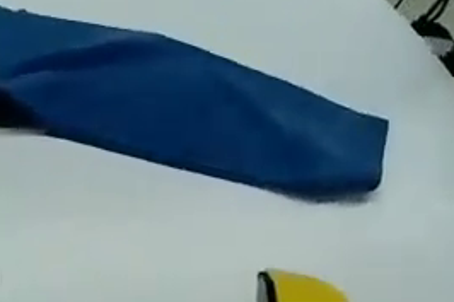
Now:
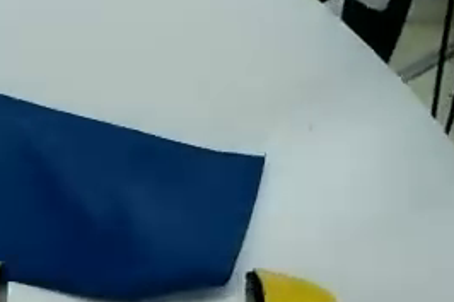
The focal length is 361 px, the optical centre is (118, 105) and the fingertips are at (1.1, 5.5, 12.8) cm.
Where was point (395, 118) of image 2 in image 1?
out of view
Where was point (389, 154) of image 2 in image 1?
out of view
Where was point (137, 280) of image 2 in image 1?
[309, 187]
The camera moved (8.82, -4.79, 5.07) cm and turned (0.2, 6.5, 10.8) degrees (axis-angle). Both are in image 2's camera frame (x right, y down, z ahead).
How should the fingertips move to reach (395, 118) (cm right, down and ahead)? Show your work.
Match in image 1: out of view, so can't triangulate
Depth: about 17.4 cm
Right of the camera: about 17.0 cm
Down from the camera: about 0.8 cm
From the fingertips = (right, down, depth) - fingertips = (17.0, 0.8, 17.4) - (1.1, 5.5, 12.8) = (15.9, -4.7, 4.6) cm
Between the fingers? no
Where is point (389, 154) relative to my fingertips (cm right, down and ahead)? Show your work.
Match in image 1: out of view, so can't triangulate
Depth: about 15.9 cm
Right of the camera: about 15.2 cm
Down from the camera: about 2.7 cm
From the fingertips = (right, down, depth) - fingertips = (15.2, 2.7, 15.9) - (1.1, 5.5, 12.8) = (14.1, -2.8, 3.1) cm
Between the fingers? no
